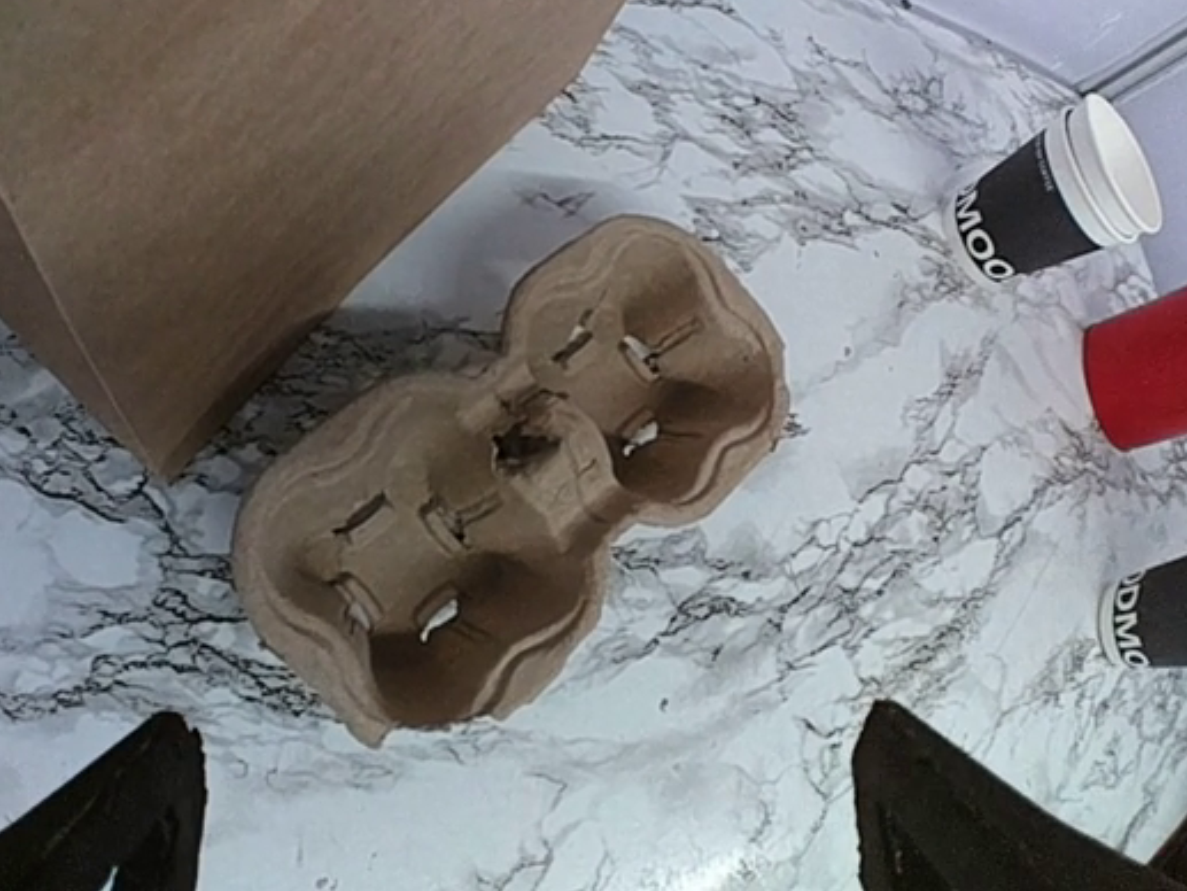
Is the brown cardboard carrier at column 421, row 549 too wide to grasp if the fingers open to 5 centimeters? yes
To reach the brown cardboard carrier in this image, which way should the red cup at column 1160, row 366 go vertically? down
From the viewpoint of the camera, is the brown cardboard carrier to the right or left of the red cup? left
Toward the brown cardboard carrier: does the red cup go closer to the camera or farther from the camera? closer
